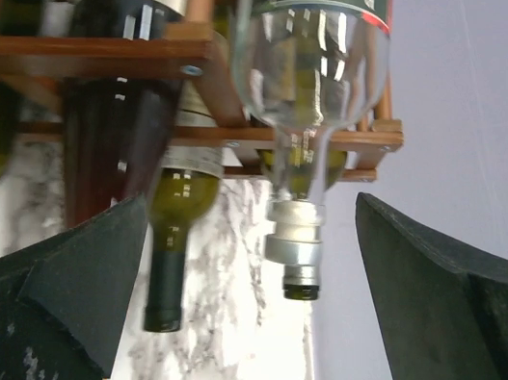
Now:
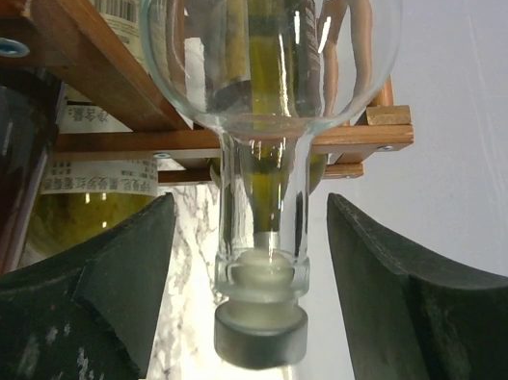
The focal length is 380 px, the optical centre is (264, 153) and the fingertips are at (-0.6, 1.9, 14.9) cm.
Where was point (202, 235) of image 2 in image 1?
[246, 227]
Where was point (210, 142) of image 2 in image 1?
[266, 136]
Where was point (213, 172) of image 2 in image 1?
[263, 167]
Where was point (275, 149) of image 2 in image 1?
[308, 137]
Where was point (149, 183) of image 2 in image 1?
[218, 168]
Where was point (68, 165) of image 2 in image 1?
[170, 150]
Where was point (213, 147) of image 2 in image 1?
[268, 140]
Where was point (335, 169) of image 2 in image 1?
[356, 173]
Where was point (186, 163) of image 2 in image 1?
[244, 159]
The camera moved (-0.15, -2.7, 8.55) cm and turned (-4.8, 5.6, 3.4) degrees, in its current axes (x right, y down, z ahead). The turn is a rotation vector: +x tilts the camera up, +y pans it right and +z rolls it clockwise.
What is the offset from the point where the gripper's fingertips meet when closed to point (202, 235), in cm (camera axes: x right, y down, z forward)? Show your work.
In image 1: (246, 227)
Lens distortion: small
Without the rotation = (246, 227) rotated by (4.8, -5.6, -3.4) degrees = (212, 197)
Disparity in y = 197 - 235 = -38 px
Pixels from centre = 197 - 153 = 44 px
Depth = (focal length * move down - pixels from centre * move ahead) / disparity = (380 * (-2.7) - 44 * 8.55) / (-38) = (-1026 - 376.2) / (-38) = -1402.2 / (-38) = 36.9 cm
Right of the camera = (x - centre x) * depth / focal length = (202 - 264) * 36.9 / 380 = -6.0 cm
Down from the camera = (y - centre y) * depth / focal length = (235 - 153) * 36.9 / 380 = 8.0 cm
From the fingertips = (right, down, depth) - fingertips = (-6.0, 8.0, 36.9) - (-0.6, 1.9, 14.9) = (-5.4, 6.1, 22.0) cm
Between the fingers? no
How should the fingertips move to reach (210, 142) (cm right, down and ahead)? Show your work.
In image 1: (266, 136)
Lens distortion: small
Without the rotation = (266, 136) rotated by (4.8, -5.6, -3.4) degrees = (227, 105)
Disparity in y = 105 - 142 = -37 px
Pixels from centre = 105 - 153 = -48 px
Depth = (focal length * move down - pixels from centre * move ahead) / disparity = (380 * (-2.7) - (-48) * 8.55) / (-37) = (-1026 - (-410.4)) / (-37) = -615.6 / (-37) = 16.6 cm
Right of the camera = (x - centre x) * depth / focal length = (210 - 264) * 16.6 / 380 = -2.4 cm
Down from the camera = (y - centre y) * depth / focal length = (142 - 153) * 16.6 / 380 = -0.5 cm
From the fingertips = (right, down, depth) - fingertips = (-2.4, -0.5, 16.6) - (-0.6, 1.9, 14.9) = (-1.8, -2.4, 1.7) cm
Between the fingers? no
